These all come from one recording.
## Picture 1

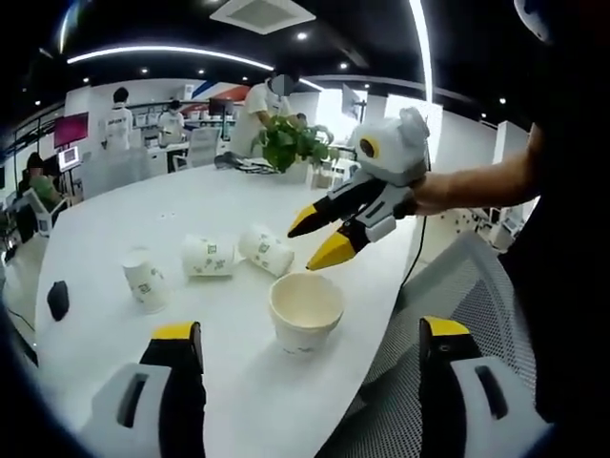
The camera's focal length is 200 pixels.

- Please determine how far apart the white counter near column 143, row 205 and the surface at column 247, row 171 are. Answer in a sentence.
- The actual distance between the white counter near column 143, row 205 and the surface at column 247, row 171 is close to 0.609 m.
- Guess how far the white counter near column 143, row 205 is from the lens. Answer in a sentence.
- The camera sees the white counter near column 143, row 205 at a depth of 0.526 m.
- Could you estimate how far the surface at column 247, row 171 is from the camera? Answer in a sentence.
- The camera sees the surface at column 247, row 171 at a depth of 1.034 m.
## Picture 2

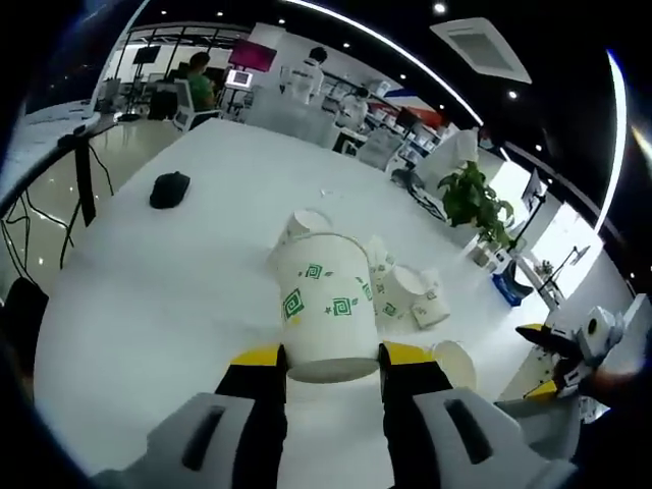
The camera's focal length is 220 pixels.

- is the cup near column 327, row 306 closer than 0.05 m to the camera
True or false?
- False.
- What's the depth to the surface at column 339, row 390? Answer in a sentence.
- Relative to the camera, the surface at column 339, row 390 sits at a depth of 0.190 m.
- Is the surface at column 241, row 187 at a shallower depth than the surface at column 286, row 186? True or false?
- True.
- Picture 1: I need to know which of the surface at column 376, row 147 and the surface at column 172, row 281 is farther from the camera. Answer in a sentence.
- In terms of distance to the camera, between the surface at column 376, row 147 and the surface at column 172, row 281 the larger belongs to the surface at column 172, row 281.
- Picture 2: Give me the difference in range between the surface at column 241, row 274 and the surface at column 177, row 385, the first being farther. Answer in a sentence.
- The offset in depth of the surface at column 241, row 274 relative to the surface at column 177, row 385 is 0.133 m.
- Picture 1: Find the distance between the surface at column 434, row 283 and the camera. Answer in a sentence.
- The surface at column 434, row 283 appears at a camera distance of 0.293 m.
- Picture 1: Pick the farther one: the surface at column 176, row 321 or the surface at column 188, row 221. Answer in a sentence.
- In terms of distance to the camera, between the surface at column 176, row 321 and the surface at column 188, row 221 the larger belongs to the surface at column 188, row 221.
